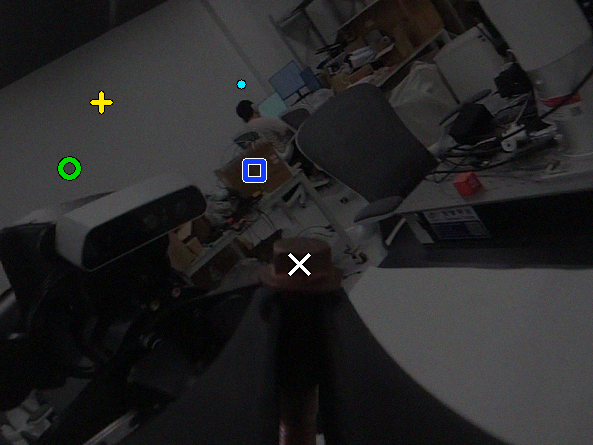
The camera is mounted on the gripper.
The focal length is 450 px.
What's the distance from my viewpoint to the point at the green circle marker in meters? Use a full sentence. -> The point at the green circle marker lies at roughly 3.34 metres from the camera.
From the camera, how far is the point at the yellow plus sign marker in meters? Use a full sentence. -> The point at the yellow plus sign marker is at a depth of 3.49 metres.
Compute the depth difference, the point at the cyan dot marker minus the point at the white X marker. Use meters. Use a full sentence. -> The difference in camera distance, the point at the cyan dot marker minus the point at the white X marker, is 3.92 metres.
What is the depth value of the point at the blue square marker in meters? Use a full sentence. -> The camera is separated from the point at the blue square marker by 2.36 metres.
